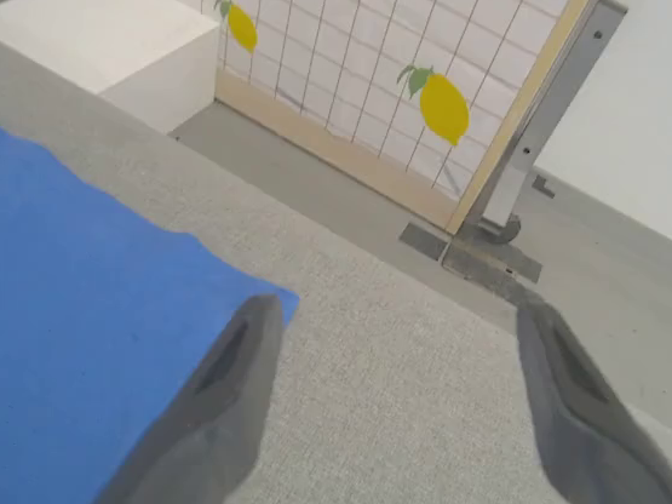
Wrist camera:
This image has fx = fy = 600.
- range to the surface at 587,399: 8.0 centimetres
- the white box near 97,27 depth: 87.0 centimetres
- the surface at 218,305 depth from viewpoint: 35.4 centimetres
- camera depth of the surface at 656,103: 85.5 centimetres
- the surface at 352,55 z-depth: 86.5 centimetres
